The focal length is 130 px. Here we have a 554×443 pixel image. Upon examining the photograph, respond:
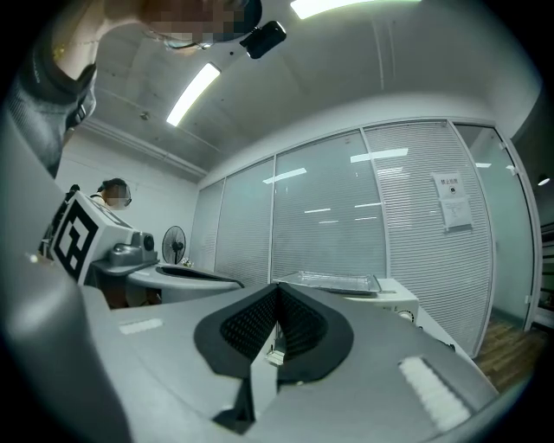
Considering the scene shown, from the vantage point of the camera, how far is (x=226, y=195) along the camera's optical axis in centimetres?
204.5

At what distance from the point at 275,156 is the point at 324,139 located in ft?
2.086

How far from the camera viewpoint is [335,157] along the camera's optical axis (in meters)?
1.184

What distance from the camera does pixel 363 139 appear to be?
1.046 m

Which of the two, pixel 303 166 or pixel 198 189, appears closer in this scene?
pixel 303 166

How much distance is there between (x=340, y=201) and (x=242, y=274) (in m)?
1.374

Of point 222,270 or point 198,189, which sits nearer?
point 222,270

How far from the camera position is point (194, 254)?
2.323m

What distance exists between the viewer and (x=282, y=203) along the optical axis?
1.414 meters

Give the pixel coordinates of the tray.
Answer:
(333,280)

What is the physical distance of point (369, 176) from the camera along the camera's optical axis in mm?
980

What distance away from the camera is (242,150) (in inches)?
80.87

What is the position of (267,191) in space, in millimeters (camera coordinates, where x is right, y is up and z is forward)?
(-150, 338, 1573)

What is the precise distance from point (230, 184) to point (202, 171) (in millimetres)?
1206

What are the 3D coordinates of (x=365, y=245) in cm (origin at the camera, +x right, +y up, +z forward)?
(67.3, -20.3, 90.5)

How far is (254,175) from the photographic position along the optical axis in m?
1.774

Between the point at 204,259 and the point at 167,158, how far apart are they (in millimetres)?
2056

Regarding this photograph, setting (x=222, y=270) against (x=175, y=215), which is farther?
(x=175, y=215)
